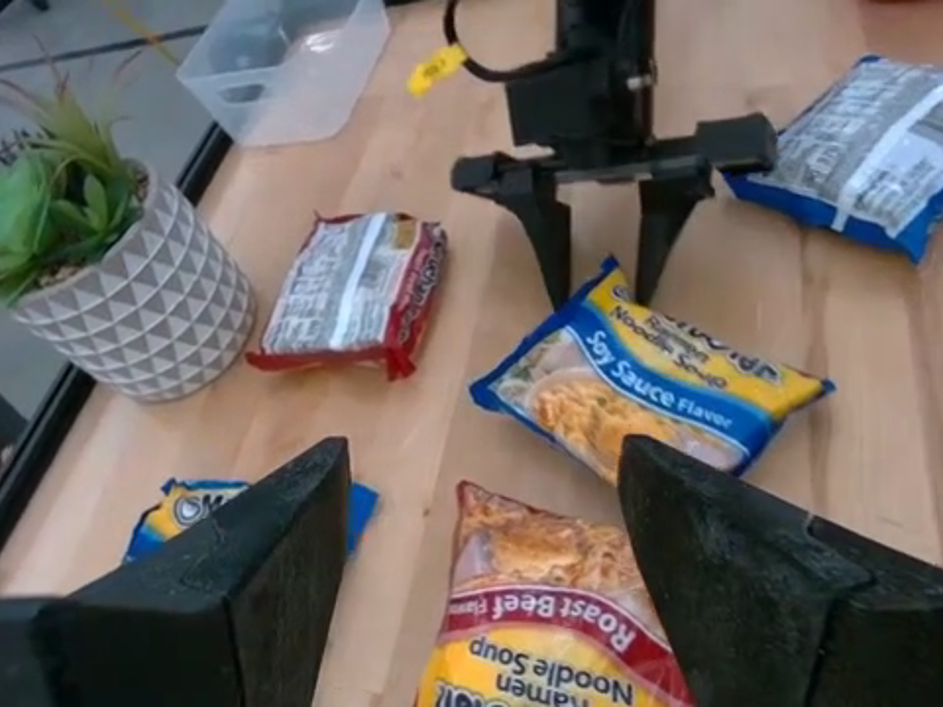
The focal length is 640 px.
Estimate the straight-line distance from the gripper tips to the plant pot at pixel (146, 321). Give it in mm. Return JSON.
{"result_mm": 346}
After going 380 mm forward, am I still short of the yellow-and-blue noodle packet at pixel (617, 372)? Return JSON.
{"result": false}
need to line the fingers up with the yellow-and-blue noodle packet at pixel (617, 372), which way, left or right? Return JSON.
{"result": "right"}
